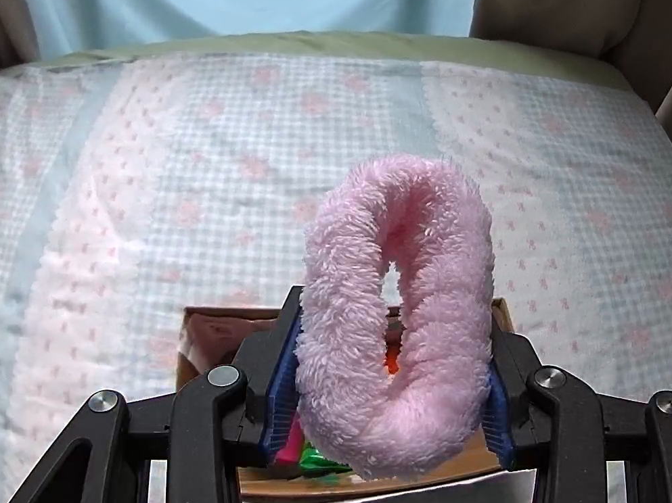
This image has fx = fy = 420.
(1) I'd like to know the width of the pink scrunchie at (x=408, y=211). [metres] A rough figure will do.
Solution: Probably around 0.04 metres.
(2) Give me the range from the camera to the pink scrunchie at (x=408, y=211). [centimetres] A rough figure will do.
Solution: That's 10 centimetres.
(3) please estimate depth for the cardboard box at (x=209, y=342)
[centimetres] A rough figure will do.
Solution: That's 38 centimetres.
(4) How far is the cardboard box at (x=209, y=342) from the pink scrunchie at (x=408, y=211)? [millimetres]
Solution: Just about 372 millimetres.
